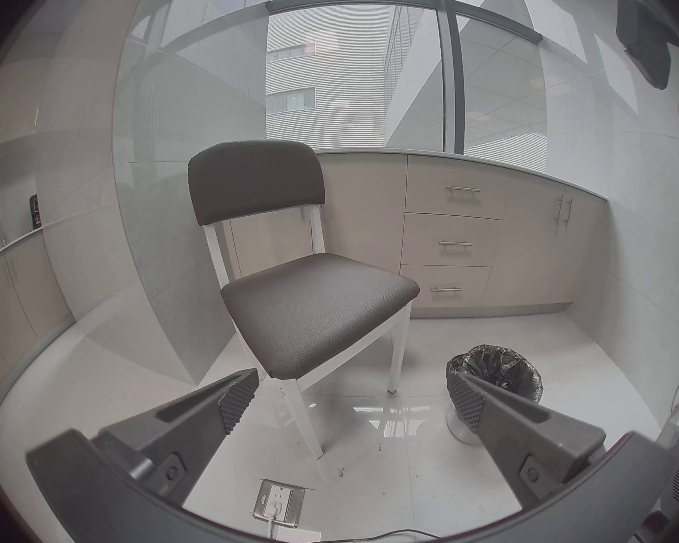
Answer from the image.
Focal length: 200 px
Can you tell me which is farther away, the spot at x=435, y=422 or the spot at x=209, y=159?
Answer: spot at x=435, y=422
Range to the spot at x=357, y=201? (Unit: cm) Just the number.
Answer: 76.5
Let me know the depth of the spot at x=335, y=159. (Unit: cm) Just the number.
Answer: 70.7
